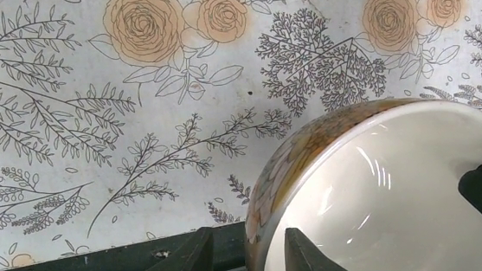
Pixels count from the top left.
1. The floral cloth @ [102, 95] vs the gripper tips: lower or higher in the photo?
higher
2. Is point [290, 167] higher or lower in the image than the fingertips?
higher
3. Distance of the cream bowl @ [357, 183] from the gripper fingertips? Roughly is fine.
3 in
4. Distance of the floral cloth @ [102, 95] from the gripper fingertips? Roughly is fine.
4 in
